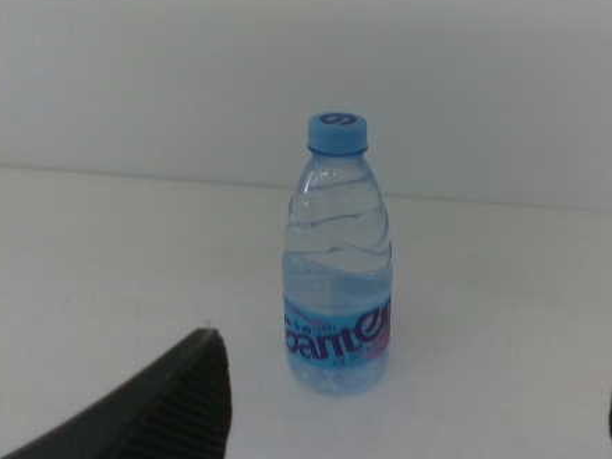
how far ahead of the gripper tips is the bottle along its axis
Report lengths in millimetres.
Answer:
About 207 mm.
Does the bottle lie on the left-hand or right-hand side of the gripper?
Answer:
Left.
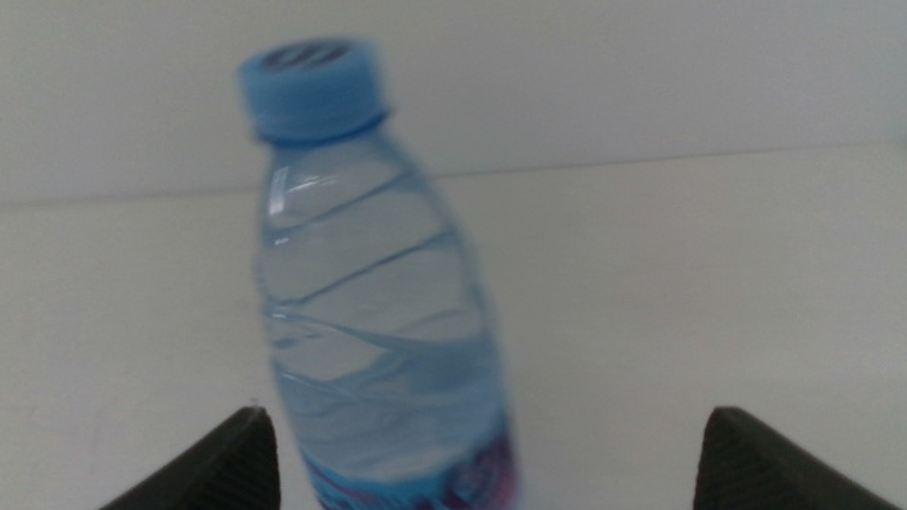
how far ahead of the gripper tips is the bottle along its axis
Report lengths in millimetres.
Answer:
About 50 mm.
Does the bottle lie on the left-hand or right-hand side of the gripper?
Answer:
Left.
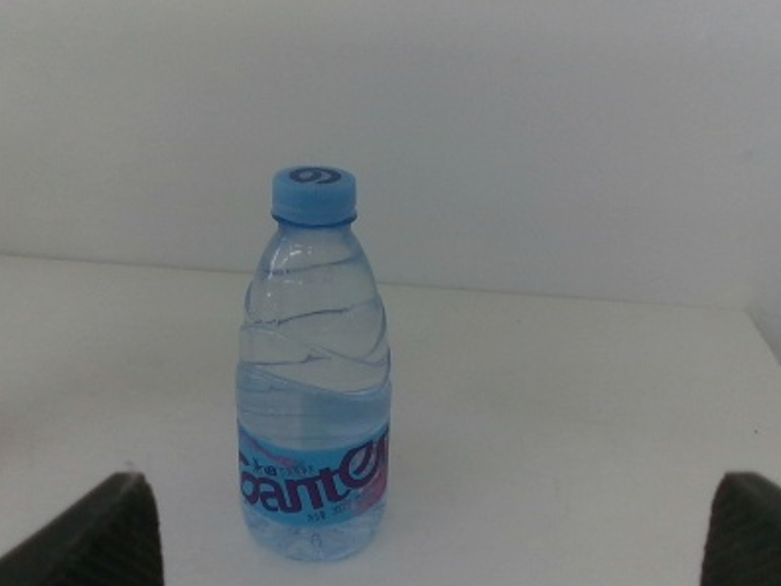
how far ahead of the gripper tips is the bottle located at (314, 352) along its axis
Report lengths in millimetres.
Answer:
About 208 mm.
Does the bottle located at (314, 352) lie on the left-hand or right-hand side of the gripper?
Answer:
Left.
